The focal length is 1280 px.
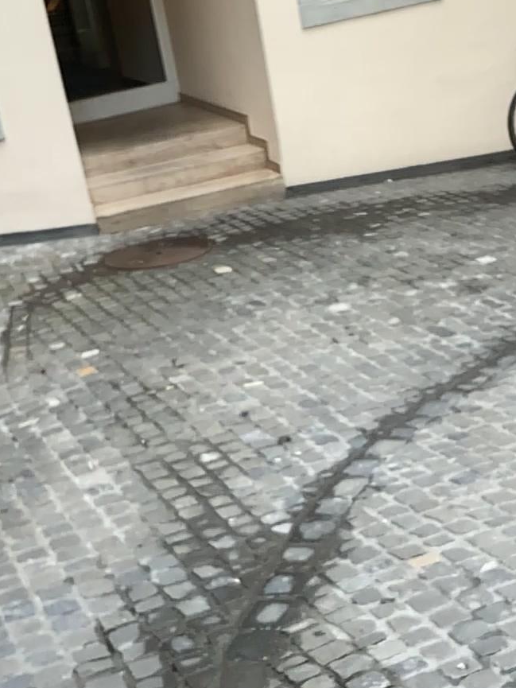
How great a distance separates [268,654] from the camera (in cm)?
326

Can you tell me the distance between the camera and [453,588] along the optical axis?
339 centimetres

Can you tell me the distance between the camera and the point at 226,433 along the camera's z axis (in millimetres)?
4903

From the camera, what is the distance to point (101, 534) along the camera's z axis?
13.6ft
